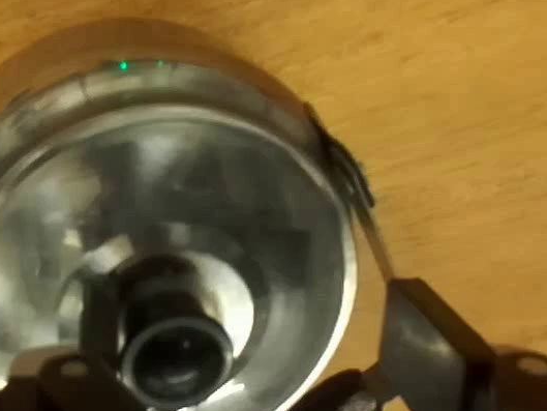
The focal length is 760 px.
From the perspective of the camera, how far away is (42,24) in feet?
0.705

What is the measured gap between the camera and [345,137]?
260 mm

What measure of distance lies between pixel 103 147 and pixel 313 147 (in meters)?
0.050

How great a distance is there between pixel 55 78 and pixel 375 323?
0.172 metres

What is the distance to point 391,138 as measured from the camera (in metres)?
0.265

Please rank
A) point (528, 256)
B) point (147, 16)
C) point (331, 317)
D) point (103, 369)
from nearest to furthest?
point (103, 369) < point (331, 317) < point (147, 16) < point (528, 256)

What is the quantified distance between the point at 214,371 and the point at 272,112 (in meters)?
0.058

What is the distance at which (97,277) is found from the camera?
6.21 inches

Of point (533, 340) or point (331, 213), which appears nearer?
point (331, 213)

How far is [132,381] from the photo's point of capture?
5.86 inches

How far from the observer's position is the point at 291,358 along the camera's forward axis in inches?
7.19

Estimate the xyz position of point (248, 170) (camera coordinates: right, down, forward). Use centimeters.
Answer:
(-0.6, -0.8, 16.5)

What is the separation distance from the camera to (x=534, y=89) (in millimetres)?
274

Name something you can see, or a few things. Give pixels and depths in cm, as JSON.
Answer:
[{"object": "silvery lid", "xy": [253, 193], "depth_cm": 16.7}]

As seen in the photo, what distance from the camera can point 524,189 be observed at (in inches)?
11.40

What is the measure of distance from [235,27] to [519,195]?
0.122m

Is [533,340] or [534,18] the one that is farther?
[533,340]

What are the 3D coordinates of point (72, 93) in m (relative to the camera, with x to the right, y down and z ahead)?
(-0.043, -0.024, 0.159)
